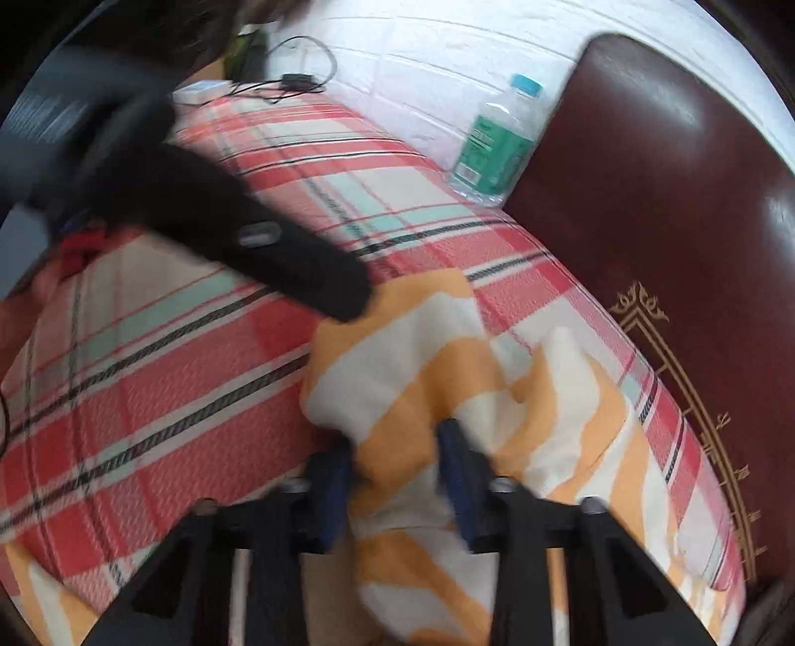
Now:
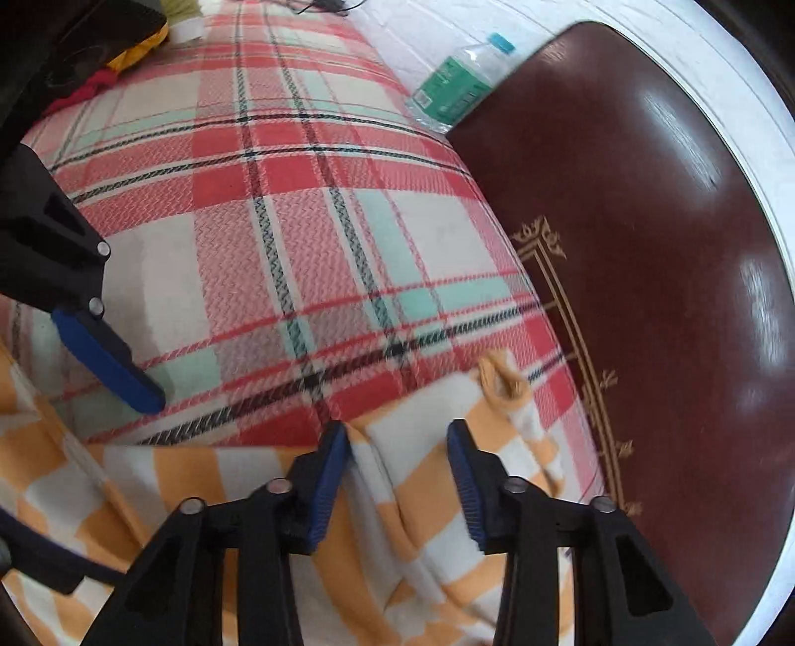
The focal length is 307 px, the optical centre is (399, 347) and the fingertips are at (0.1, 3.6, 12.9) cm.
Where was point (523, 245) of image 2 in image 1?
[624, 316]
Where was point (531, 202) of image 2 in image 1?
[619, 266]
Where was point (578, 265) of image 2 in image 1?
[680, 323]
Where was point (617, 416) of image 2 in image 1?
[733, 448]
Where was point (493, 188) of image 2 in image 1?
[573, 259]
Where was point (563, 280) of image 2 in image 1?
[670, 342]
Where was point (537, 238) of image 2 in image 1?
[636, 305]
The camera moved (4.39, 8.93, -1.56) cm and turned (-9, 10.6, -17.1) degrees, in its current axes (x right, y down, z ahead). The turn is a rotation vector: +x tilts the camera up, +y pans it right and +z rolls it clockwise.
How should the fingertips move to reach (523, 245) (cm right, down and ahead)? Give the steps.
Same point in image 1: (624, 316)
Lens distortion: too large to triangulate
Depth by eye ≈ 27.0 cm
Right of the camera ≈ 12.0 cm
Down from the camera ≈ -9.9 cm
Offset = (right, down, depth) - fingertips = (12.0, -9.9, 27.0) - (0.1, 3.6, 12.9) = (11.9, -13.5, 14.1) cm
Would closing now pinch that exact spot? no
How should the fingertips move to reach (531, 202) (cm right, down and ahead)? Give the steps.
Same point in image 1: (619, 266)
Lens distortion: too large to triangulate
Depth by eye ≈ 24.9 cm
Right of the camera ≈ 12.6 cm
Down from the camera ≈ -13.8 cm
Offset = (right, down, depth) - fingertips = (12.6, -13.8, 24.9) - (0.1, 3.6, 12.9) = (12.5, -17.4, 12.0) cm
Would closing now pinch that exact spot? no
